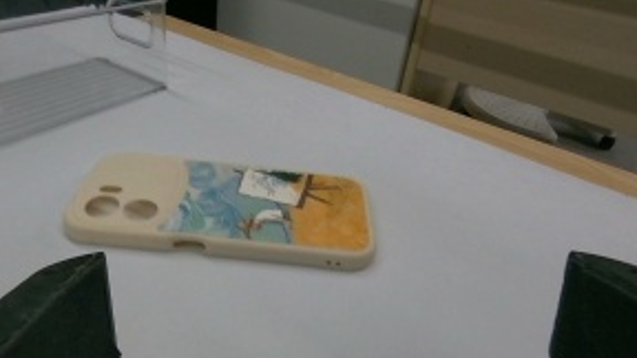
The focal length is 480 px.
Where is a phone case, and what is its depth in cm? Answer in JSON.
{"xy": [155, 202], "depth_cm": 26.5}
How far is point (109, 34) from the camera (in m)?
0.356
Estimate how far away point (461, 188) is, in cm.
33.2
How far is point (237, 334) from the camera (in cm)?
21.5
